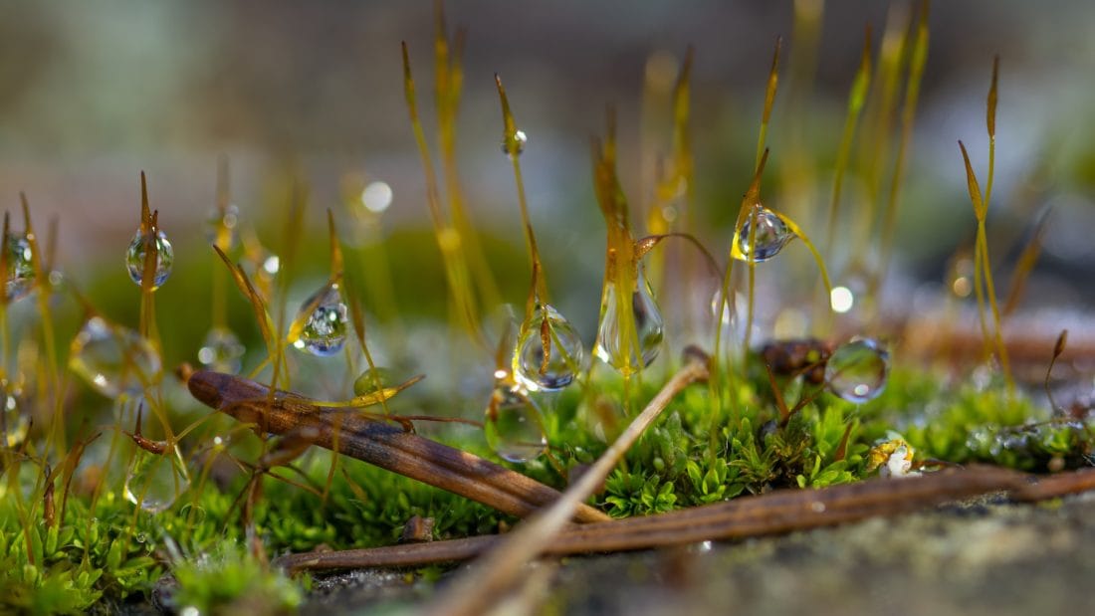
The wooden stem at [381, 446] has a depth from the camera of 4 cm.
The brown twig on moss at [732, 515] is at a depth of 4 cm.
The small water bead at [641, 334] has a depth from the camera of 4 cm.
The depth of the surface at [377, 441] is 4 cm.
